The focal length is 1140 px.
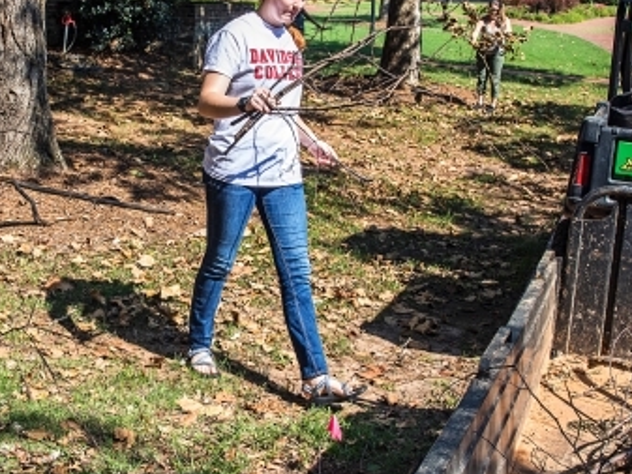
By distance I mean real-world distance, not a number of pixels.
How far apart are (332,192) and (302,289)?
5.02 m

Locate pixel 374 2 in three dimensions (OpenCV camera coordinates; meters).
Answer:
(0.34, -1.37, 6.70)

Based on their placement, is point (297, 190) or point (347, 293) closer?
point (297, 190)

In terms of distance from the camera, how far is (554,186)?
11.2 m

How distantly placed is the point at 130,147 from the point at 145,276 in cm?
427

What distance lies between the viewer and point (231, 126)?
4.98 meters

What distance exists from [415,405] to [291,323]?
749mm

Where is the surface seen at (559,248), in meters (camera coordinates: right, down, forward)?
(0.98, 0.04, 4.86)

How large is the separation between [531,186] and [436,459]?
865cm

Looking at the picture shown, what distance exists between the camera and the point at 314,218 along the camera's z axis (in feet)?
29.7

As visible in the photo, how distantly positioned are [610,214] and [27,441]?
100.0 inches

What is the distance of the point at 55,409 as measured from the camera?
16.4 feet

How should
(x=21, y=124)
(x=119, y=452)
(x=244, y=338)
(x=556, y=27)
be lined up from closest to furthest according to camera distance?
(x=119, y=452) < (x=244, y=338) < (x=21, y=124) < (x=556, y=27)

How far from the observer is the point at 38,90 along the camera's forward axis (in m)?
8.68

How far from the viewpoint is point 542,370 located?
4474mm

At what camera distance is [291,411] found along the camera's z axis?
522 cm

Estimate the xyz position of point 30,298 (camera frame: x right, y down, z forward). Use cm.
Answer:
(-164, 36, 647)

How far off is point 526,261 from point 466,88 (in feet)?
36.0

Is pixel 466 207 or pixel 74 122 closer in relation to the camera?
pixel 466 207

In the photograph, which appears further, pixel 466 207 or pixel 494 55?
pixel 494 55

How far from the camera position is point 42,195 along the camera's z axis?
857 cm

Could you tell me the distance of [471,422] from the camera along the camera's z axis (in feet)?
9.71

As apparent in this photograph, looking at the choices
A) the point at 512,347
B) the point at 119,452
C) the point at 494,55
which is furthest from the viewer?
the point at 494,55
